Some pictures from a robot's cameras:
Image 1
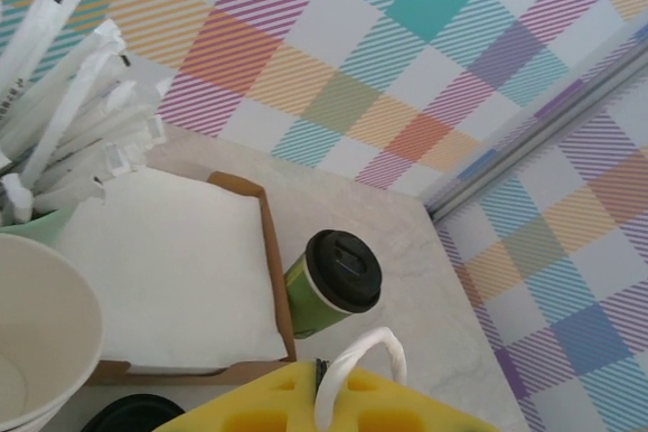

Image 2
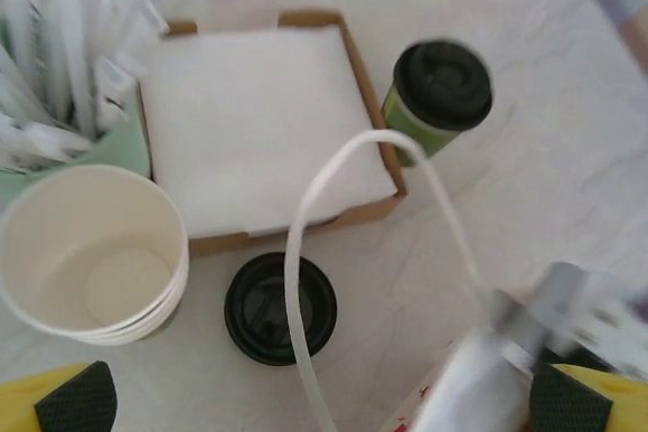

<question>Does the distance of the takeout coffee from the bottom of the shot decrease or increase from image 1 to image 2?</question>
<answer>increase</answer>
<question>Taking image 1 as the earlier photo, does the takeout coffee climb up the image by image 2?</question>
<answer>yes</answer>
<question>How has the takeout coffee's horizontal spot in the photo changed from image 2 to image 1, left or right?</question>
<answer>left</answer>
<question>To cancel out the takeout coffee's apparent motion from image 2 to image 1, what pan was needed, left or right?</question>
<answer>left</answer>
